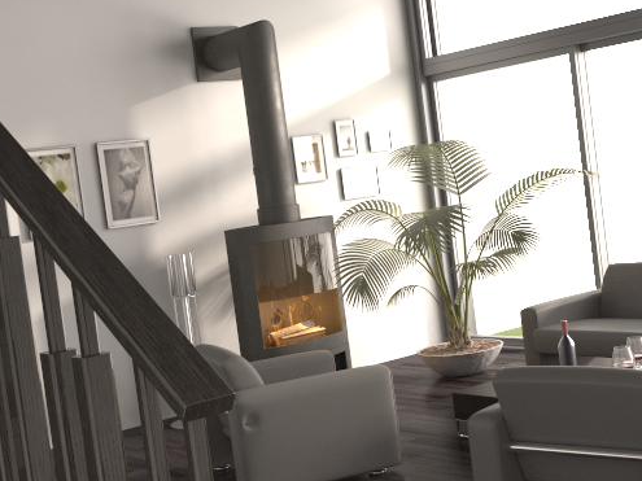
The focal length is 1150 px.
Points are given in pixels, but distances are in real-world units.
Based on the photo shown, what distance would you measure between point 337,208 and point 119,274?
24.0ft

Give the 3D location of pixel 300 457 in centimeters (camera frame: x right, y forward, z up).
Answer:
(-10, 556, -104)

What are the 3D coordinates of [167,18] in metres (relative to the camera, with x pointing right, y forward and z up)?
(-1.06, 8.06, 1.55)

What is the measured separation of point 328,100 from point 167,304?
2.07m

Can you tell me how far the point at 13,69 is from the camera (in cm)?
740

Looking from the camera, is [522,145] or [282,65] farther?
[522,145]

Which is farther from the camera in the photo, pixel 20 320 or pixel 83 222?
pixel 20 320

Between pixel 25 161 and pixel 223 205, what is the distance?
21.3 ft

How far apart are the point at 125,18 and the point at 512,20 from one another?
12.3 feet

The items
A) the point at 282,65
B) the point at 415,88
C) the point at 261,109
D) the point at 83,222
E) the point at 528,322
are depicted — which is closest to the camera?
the point at 83,222

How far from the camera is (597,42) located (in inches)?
314

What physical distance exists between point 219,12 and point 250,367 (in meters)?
3.52

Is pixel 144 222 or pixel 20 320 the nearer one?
pixel 20 320

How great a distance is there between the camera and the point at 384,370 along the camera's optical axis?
18.8 ft

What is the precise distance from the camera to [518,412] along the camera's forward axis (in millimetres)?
4295

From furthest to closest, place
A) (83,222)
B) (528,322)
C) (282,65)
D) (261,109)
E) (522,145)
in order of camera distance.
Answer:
1. (522,145)
2. (282,65)
3. (261,109)
4. (528,322)
5. (83,222)

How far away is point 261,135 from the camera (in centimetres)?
777

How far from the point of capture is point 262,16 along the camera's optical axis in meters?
8.52

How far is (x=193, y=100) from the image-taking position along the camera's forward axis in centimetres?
816

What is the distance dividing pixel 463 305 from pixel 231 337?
214 centimetres

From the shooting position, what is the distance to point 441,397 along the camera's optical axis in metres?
7.44

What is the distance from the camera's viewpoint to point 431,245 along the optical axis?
358 inches

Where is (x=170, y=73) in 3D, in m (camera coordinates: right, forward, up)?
(-1.05, 8.06, 1.17)
